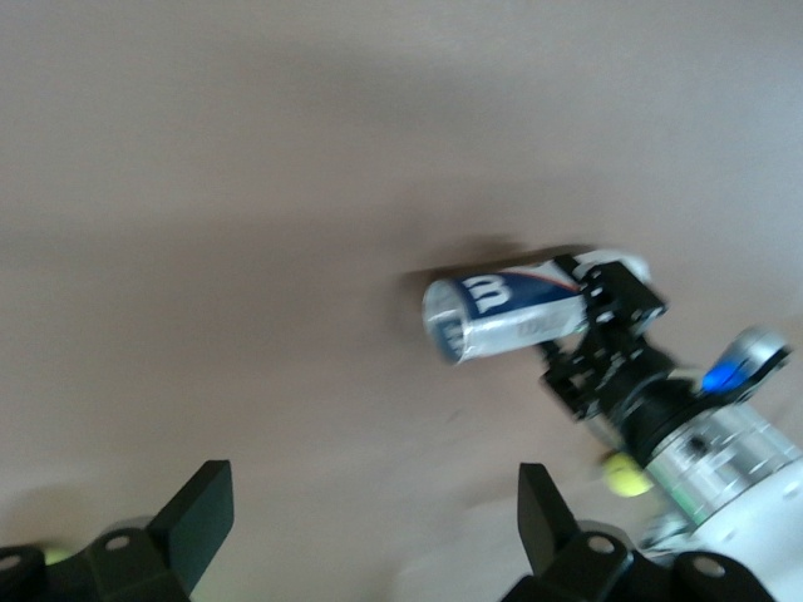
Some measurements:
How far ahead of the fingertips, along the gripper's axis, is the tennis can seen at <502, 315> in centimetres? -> The tennis can seen at <502, 315> is 22.4 centimetres ahead.
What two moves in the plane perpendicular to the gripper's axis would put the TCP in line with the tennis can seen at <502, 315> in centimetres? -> You'd go 8.6 centimetres right and 3.6 centimetres up.
